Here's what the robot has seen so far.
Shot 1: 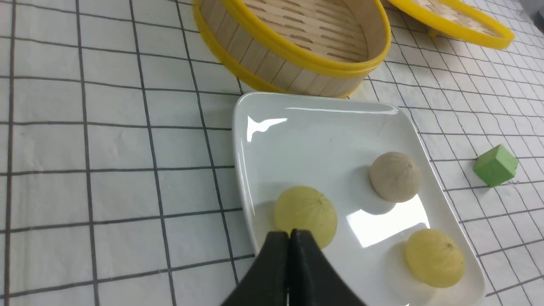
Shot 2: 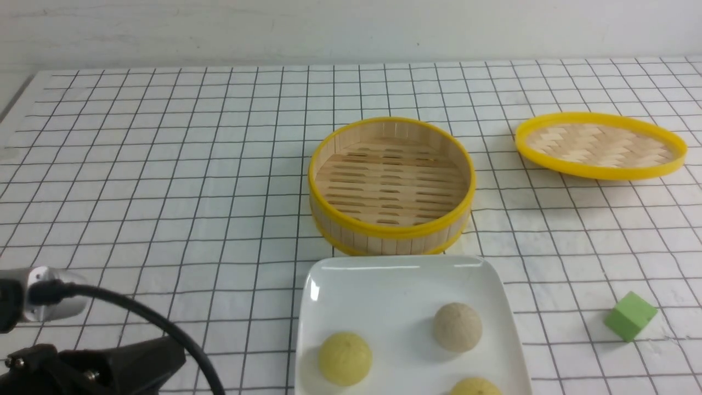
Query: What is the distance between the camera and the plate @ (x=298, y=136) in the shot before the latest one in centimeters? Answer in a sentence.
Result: Looking through the camera, the plate @ (x=298, y=136) in the shot before the latest one is about 38.2 centimeters away.
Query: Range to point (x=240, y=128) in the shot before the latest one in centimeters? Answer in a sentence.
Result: The z-distance from the camera to point (x=240, y=128) in the shot before the latest one is 34.0 centimeters.
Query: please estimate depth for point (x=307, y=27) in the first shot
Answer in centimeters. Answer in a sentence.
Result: The camera sees point (x=307, y=27) in the first shot at a depth of 43.4 centimeters.
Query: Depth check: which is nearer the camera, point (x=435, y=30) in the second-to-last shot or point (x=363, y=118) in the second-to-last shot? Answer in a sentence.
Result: When point (x=435, y=30) in the second-to-last shot and point (x=363, y=118) in the second-to-last shot are compared by distance to the camera, the closer is point (x=363, y=118) in the second-to-last shot.
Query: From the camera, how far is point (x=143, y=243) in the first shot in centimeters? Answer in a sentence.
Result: Looking through the camera, point (x=143, y=243) in the first shot is about 27.4 centimeters away.
